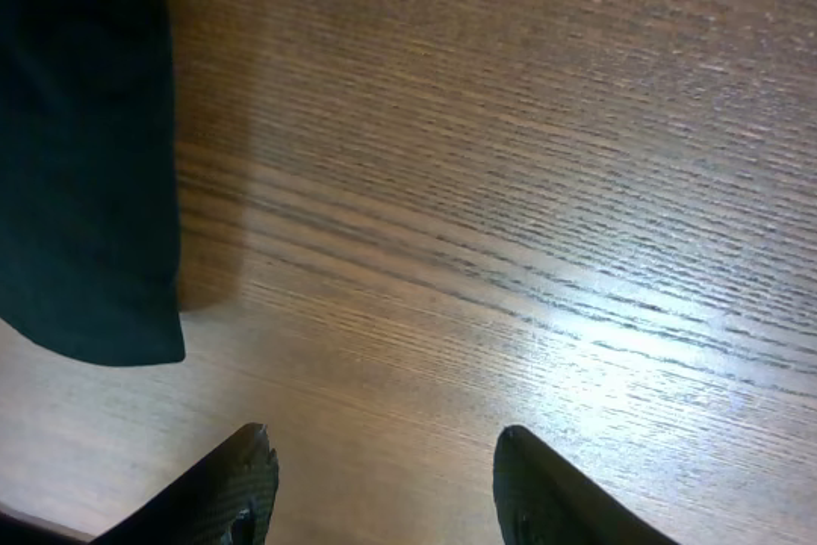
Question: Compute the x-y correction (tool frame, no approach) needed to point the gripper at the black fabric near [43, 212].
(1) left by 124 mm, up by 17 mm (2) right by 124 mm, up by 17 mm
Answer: (1) left by 124 mm, up by 17 mm

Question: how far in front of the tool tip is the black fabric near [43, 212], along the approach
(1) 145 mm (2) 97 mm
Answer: (2) 97 mm

